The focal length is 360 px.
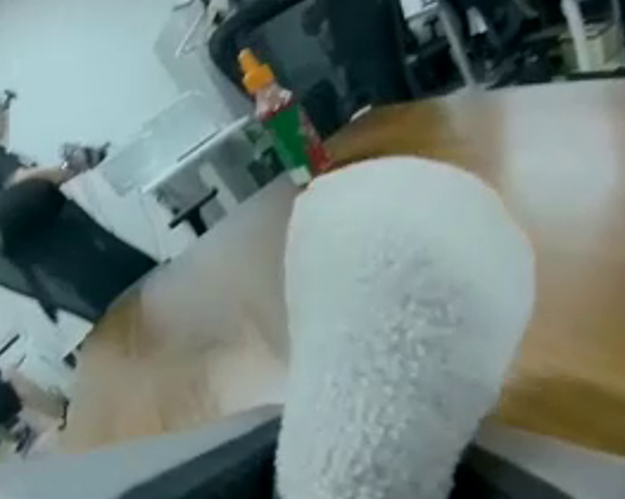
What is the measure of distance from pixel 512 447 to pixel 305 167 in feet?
1.333

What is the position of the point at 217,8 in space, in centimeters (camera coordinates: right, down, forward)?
(-44.7, -106.1, 139.0)

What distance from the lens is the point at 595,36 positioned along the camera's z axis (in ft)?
5.338

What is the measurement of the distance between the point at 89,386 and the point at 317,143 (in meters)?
0.393

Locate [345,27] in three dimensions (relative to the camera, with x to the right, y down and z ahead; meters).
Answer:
(0.077, -0.586, 0.842)

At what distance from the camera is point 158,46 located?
2.171m

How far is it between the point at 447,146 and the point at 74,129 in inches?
104.44

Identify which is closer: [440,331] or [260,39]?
[440,331]

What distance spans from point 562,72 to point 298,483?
2840 millimetres

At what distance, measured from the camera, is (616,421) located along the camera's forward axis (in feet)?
0.310

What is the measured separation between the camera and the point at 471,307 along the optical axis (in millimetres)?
63

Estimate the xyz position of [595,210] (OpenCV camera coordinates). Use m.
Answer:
(0.161, -0.021, 0.167)

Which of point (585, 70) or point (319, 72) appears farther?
point (585, 70)

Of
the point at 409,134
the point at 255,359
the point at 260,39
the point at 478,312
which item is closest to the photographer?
the point at 478,312

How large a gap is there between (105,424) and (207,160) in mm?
1605

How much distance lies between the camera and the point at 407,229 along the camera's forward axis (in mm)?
64

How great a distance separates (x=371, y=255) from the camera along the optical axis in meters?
0.065

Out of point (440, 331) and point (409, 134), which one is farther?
point (409, 134)

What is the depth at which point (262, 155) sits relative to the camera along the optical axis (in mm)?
2036

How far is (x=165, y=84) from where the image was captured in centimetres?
233.7

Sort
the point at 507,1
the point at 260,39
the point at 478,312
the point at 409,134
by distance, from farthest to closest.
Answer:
the point at 507,1
the point at 260,39
the point at 409,134
the point at 478,312

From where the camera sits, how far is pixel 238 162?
7.023 ft

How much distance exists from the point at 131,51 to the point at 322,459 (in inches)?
112.79
